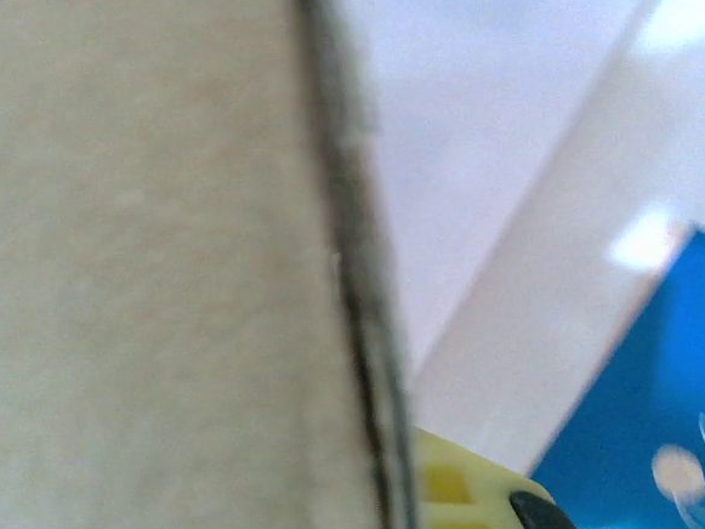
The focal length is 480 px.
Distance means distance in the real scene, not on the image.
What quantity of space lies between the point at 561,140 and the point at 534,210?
7.3cm

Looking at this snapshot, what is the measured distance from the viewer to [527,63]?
1.062ft

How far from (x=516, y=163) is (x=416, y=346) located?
181mm

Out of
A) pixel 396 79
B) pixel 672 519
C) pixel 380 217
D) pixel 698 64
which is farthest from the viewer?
pixel 698 64

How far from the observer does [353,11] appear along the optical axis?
195 mm

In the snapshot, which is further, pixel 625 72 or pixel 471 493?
pixel 625 72

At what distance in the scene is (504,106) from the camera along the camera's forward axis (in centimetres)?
32.9

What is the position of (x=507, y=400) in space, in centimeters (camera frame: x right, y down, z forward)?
(15.0, 13.2, 46.3)

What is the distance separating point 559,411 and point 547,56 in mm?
306

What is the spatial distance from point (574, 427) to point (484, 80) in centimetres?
31.8

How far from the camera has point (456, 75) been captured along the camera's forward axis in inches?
10.67

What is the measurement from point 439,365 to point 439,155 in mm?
269

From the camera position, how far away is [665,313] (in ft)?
1.35

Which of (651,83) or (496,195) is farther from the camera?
(651,83)

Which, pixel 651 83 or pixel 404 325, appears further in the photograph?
pixel 651 83

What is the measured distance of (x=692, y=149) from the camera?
0.42 meters

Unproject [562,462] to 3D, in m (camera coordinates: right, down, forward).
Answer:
(0.190, 0.180, 0.431)

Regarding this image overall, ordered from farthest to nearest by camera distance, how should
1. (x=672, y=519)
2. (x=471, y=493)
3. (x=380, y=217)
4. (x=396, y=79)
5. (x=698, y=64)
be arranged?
(x=698, y=64) → (x=672, y=519) → (x=380, y=217) → (x=396, y=79) → (x=471, y=493)

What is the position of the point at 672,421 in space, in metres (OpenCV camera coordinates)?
(0.267, 0.131, 0.397)

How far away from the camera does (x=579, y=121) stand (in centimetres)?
47.4

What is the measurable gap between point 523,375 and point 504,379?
1.9 cm

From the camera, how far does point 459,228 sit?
1.236ft

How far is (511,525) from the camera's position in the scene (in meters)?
0.06
